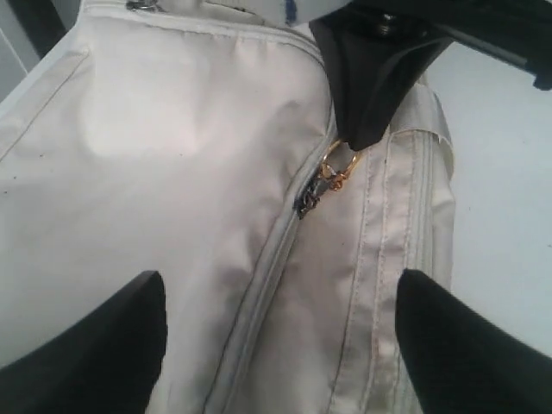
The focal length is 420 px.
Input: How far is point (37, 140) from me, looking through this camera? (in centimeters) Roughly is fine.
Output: Point (37, 140) sits about 29 cm away.
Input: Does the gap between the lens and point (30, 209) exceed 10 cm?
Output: Yes.
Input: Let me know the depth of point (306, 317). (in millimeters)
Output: That's 206 mm.
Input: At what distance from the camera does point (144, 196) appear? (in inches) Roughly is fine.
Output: Somewhere near 11 in.
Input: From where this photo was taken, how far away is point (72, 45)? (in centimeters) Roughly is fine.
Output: Looks like 31 cm.
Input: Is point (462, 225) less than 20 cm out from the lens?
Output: No.
